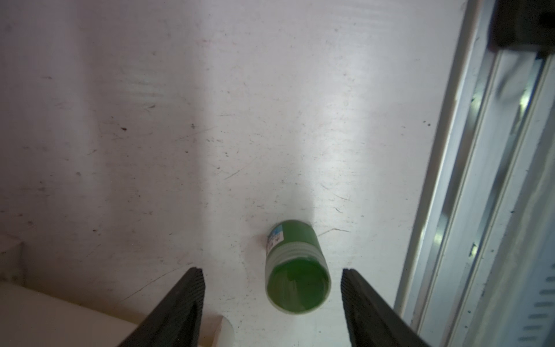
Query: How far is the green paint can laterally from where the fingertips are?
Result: Right 0.8 cm
